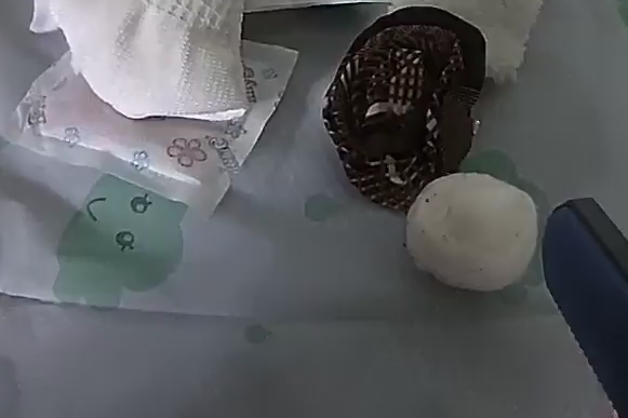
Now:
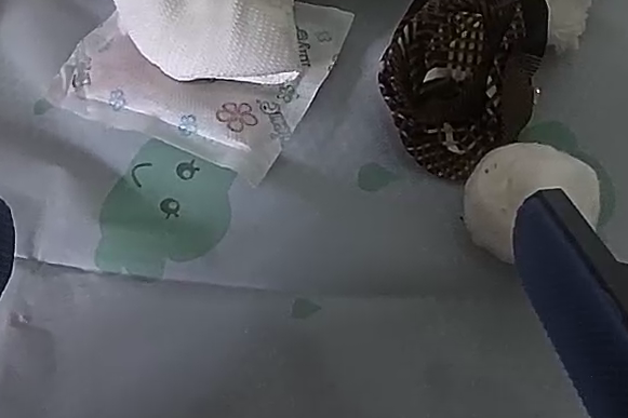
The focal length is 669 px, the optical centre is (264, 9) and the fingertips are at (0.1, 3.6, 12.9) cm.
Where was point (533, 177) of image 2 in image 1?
[473, 205]
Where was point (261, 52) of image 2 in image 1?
[208, 90]
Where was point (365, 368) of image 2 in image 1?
[319, 390]
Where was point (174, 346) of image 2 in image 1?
[134, 372]
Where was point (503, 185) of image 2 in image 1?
[442, 213]
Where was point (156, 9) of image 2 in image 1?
[108, 49]
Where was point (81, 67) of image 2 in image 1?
[36, 105]
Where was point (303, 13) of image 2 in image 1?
[249, 51]
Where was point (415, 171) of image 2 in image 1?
[360, 201]
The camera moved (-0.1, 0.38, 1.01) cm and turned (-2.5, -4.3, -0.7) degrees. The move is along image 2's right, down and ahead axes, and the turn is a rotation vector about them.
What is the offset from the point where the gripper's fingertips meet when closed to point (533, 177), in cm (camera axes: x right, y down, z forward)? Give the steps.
In image 1: (473, 205)
Lens distortion: too large to triangulate
Estimated depth ≈ 18.4 cm
Right of the camera ≈ 8.1 cm
Down from the camera ≈ 5.0 cm
Offset = (right, down, depth) - fingertips = (8.1, 5.0, 18.4) - (0.1, 3.6, 12.9) = (8.0, 1.4, 5.5) cm
Is that point where the fingertips would close? no
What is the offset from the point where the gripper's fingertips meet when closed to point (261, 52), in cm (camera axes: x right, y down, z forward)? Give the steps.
In image 1: (208, 90)
Lens distortion: small
Without the rotation = (208, 90) rotated by (2.5, 4.3, 0.7) degrees = (258, 60)
Shift in y = 60 - 52 = 8 px, too small to triangulate
Estimated depth ≈ 22.8 cm
Right of the camera = (x - centre x) × depth / focal length = (261 - 264) × 22.8 / 669 = -0.1 cm
Down from the camera = (y - centre y) × depth / focal length = (52 - 9) × 22.8 / 669 = 1.5 cm
Offset = (right, down, depth) - fingertips = (-0.1, 1.5, 22.8) - (0.1, 3.6, 12.9) = (-0.2, -2.1, 9.9) cm
Is that point where the fingertips would close? no
